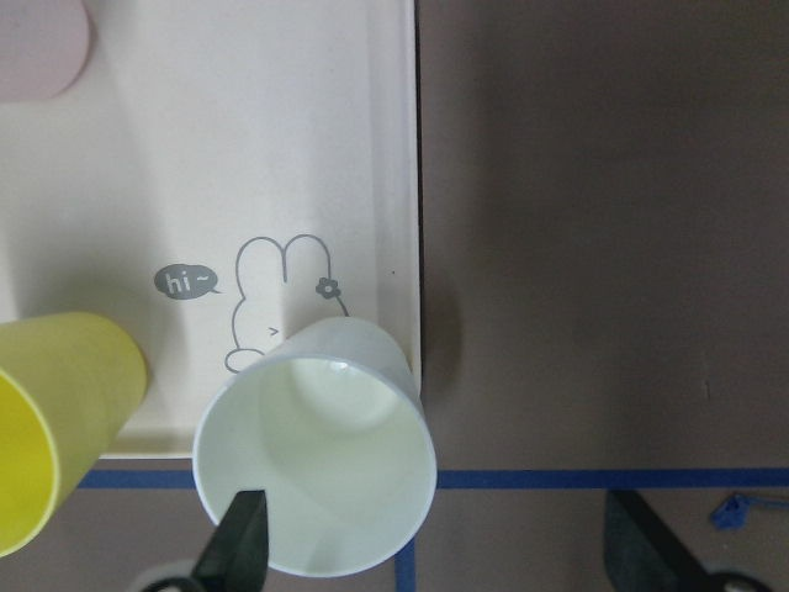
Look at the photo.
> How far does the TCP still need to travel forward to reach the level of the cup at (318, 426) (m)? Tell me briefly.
The approach-axis offset between the TCP and the cup at (318, 426) is 0.077 m.
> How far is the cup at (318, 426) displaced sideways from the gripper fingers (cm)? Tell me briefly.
The side-to-side move that centers the gripper on the cup at (318, 426) is 4.5 cm left.
